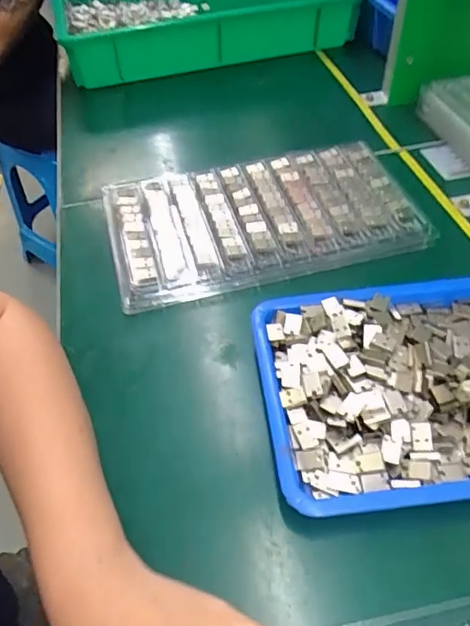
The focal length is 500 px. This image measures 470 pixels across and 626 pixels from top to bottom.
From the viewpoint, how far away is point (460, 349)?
372mm

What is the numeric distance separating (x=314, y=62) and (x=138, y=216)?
0.447m

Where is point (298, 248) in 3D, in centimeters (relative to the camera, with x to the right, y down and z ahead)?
(5.9, -6.0, 46.3)

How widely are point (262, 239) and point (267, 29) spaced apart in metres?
0.416

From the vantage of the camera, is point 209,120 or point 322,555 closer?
point 322,555

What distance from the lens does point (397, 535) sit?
0.316 metres

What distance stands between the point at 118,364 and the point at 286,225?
0.205 metres

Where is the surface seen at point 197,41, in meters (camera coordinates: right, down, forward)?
(-0.053, -0.385, 0.708)

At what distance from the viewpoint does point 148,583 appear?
26.5 centimetres

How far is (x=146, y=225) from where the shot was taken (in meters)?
0.480

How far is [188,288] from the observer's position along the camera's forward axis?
44.6 centimetres

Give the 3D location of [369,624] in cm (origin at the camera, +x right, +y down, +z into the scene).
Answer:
(7.5, 17.4, 28.3)

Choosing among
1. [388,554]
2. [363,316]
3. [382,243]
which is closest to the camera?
[388,554]

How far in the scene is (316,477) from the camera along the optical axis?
32.9 centimetres

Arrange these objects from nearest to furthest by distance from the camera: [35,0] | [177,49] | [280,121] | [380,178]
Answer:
[380,178]
[177,49]
[280,121]
[35,0]

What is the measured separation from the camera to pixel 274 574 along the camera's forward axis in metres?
0.327

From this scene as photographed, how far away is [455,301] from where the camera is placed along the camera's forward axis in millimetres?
414

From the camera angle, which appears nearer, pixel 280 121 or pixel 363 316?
pixel 363 316

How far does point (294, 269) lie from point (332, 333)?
0.100 m

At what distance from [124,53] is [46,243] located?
883 mm

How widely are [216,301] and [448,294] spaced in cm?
19.7

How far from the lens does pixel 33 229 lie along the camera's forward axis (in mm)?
1466

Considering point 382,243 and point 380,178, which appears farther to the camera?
point 380,178
